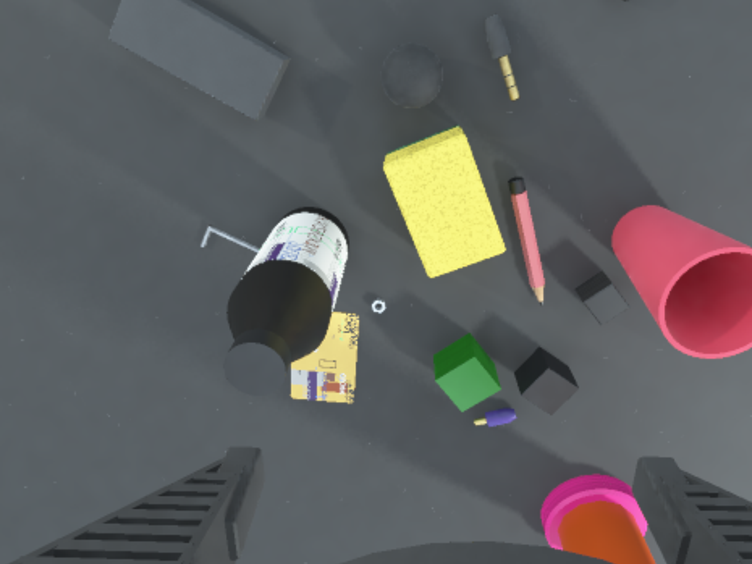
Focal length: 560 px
- After a 20 cm push forward along its pointing axis, is the end effector still shy of the pencil? Answer yes or no.
= yes
- Move the jaws to point at pixel (230, 55): how far each way? Measure in cm.
= left: 12.2 and up: 8.1
- In order to align with the box at (198, 46), should the arm translate left or right?
= left
- Along the tool's pointing axis, how far past the tip is the bottle? Measure in cm. Just the number.
= 16.1
- Sighting down the gripper, is the plug at (500, 50) within 4 cm of that line? Answer yes or no.
= no
- Distance, please: fingertips to the cube at (602, 298). Measure in cm. Just the number.
= 31.4
- 60 cm forward along the gripper axis — would that still leave it short of the cup? Answer yes or no.
= no
